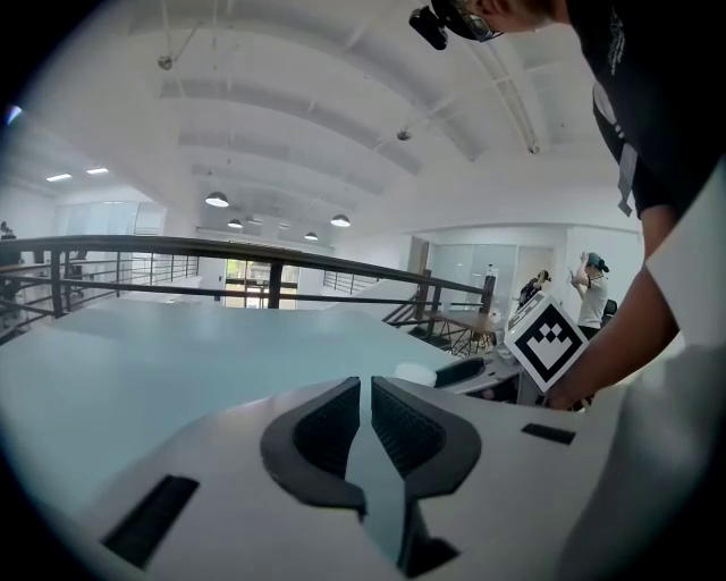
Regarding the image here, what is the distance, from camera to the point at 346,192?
469.4 centimetres

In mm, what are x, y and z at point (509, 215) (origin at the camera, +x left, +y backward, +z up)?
(-2534, -2270, 1313)

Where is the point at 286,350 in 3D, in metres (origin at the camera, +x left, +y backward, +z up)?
(0.188, -0.390, -0.146)

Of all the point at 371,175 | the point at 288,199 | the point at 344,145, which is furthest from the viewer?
the point at 288,199

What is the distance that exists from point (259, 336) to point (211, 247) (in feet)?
1.717

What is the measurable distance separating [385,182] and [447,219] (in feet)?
6.802

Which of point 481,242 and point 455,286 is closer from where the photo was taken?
point 455,286

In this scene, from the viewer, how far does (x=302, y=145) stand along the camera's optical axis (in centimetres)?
300.1

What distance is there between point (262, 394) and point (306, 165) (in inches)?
191.50

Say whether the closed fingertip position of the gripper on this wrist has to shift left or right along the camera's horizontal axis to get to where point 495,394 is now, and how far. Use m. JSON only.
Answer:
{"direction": "right", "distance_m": 0.123}

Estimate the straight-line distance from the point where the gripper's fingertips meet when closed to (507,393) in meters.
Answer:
0.146

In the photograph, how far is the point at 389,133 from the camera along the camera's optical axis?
2561 millimetres

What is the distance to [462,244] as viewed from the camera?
4.457 metres

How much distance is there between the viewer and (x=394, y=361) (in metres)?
0.419

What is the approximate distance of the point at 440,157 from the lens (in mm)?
2864

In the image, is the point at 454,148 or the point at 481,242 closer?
the point at 454,148

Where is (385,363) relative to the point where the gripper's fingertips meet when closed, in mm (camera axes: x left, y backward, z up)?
(-48, -292, -126)

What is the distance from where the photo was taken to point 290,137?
9.029 feet

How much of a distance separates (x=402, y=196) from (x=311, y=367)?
15.566 feet

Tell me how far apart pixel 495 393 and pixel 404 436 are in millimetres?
126

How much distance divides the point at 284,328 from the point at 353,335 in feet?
0.760

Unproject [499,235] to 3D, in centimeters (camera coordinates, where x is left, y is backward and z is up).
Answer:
(-337.8, -346.0, 137.6)

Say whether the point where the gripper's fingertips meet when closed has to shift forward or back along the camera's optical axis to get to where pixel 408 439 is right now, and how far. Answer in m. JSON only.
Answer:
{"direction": "back", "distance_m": 0.042}

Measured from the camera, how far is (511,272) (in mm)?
3434

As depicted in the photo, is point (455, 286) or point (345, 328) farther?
point (455, 286)

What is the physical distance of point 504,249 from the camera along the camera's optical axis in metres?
3.567

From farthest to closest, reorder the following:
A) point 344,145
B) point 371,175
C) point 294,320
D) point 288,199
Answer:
point 288,199 → point 371,175 → point 344,145 → point 294,320
